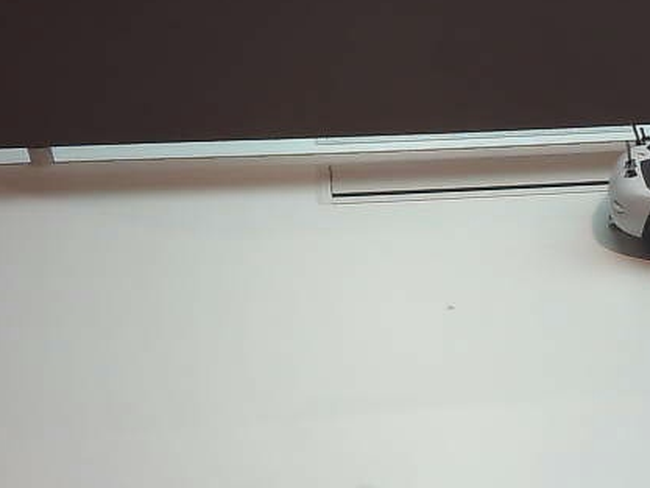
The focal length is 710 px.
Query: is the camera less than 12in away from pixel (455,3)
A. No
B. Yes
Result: A.
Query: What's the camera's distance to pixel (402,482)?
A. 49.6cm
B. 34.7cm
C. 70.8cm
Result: B.
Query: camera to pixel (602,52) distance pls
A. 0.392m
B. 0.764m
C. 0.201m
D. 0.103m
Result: B.
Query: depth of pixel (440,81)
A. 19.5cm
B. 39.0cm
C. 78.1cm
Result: C.
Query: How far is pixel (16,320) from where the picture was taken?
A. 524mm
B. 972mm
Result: A.
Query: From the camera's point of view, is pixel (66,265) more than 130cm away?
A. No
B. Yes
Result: A.
